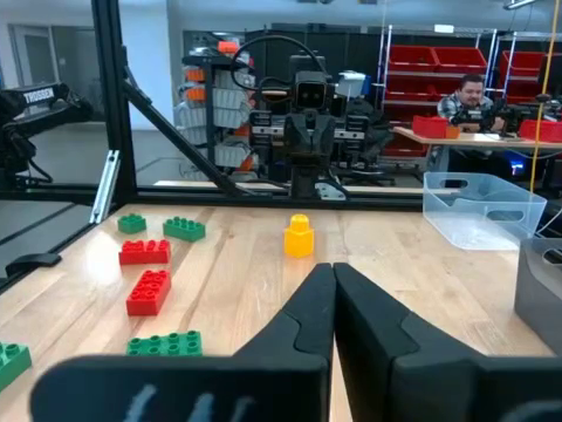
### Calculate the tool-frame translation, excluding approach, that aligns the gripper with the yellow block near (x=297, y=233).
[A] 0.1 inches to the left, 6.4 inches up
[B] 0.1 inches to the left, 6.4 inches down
B

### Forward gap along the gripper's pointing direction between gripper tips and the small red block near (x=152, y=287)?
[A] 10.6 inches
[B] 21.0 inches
A

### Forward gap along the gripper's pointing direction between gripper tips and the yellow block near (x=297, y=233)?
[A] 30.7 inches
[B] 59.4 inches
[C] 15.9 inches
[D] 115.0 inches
C

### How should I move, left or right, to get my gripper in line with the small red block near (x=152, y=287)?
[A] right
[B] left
B

